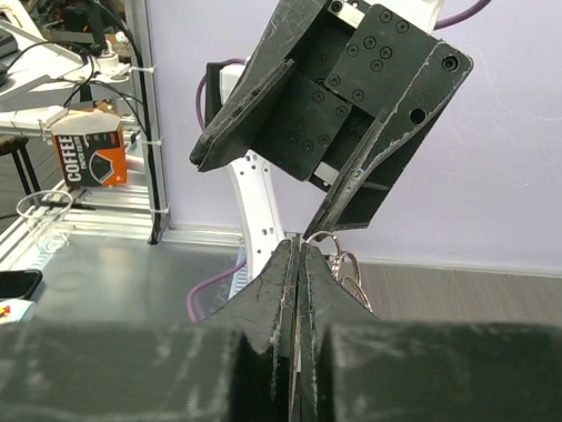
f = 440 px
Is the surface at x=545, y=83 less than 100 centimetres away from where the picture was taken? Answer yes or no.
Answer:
Yes
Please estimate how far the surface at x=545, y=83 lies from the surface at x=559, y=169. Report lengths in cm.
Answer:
17.6 centimetres
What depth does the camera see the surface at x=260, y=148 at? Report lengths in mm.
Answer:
240 millimetres
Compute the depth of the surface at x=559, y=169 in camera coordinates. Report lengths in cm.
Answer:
78.0 centimetres
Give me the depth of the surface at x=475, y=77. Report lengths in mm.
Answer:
704 millimetres
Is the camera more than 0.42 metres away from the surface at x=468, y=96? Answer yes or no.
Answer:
Yes
